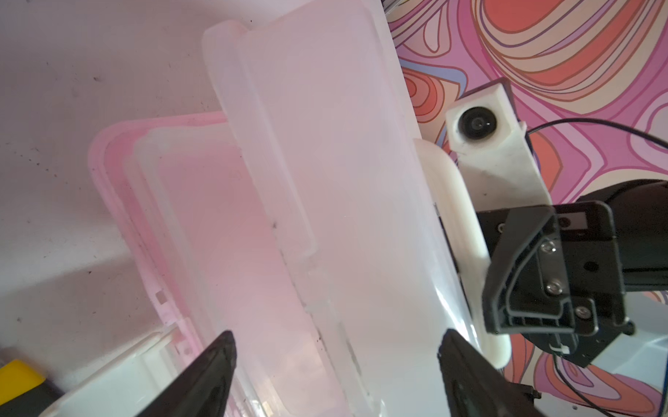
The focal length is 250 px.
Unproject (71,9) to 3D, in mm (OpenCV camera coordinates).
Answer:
(-202, -143, 189)

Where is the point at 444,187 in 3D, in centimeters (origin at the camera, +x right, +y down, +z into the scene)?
(5.2, -0.9, 11.5)

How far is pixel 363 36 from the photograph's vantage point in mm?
91

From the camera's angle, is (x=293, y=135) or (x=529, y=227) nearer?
(x=293, y=135)

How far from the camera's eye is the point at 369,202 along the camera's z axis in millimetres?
96

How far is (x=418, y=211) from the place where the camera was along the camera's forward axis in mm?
96

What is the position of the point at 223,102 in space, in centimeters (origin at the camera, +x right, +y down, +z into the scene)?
(-4.2, -3.7, 9.3)

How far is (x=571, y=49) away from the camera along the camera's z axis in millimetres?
436

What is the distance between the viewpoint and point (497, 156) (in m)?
0.158

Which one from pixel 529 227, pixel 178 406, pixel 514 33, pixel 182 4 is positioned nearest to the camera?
pixel 178 406

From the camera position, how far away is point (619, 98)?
413mm

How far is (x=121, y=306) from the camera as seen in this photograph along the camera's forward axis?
17.9 centimetres

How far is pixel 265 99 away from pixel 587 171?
2.060 feet

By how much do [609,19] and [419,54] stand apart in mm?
329

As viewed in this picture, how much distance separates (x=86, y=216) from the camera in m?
0.175

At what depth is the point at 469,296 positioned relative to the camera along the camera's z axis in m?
0.111

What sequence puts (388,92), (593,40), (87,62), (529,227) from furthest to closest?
(593,40), (87,62), (529,227), (388,92)

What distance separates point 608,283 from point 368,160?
152 mm

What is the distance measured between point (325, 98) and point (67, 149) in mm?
202

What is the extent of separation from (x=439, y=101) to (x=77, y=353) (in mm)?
703

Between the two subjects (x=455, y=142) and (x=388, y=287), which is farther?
(x=455, y=142)

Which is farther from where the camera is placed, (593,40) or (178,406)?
(593,40)
